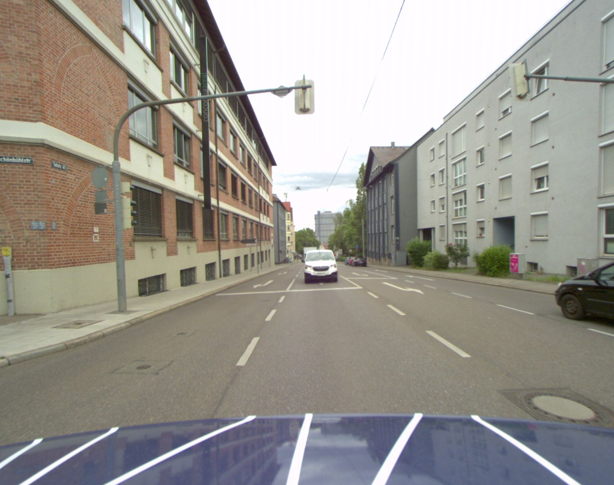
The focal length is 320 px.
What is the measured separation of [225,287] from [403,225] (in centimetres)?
2813

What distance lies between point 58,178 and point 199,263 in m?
10.5

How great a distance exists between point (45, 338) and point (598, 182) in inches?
812

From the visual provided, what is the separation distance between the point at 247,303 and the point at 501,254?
1469cm

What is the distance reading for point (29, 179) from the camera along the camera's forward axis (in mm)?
7768

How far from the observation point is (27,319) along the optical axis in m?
7.70

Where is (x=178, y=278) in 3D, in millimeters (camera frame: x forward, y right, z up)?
(15506, -6112, -1712)

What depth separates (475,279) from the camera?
719 inches

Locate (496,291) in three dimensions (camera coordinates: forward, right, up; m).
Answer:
(13.46, 7.98, -2.07)

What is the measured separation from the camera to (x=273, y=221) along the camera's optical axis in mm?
57432

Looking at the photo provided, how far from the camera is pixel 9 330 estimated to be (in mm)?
6887

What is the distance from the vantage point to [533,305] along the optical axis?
9.62 m

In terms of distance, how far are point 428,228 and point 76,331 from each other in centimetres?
3816

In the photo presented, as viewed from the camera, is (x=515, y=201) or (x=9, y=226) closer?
(x=9, y=226)

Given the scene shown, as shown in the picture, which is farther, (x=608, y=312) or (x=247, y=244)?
(x=247, y=244)

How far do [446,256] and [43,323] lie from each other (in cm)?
2600

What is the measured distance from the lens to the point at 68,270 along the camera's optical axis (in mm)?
8580

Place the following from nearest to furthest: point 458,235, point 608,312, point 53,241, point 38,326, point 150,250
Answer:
point 608,312 < point 38,326 < point 53,241 < point 150,250 < point 458,235

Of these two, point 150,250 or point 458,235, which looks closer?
point 150,250

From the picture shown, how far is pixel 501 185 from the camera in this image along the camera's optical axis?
22.2 metres

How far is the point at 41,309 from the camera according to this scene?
7.81m

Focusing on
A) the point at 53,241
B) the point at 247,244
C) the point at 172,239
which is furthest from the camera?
the point at 247,244

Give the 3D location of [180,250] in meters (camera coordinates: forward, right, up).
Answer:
(15.84, -6.14, -0.42)
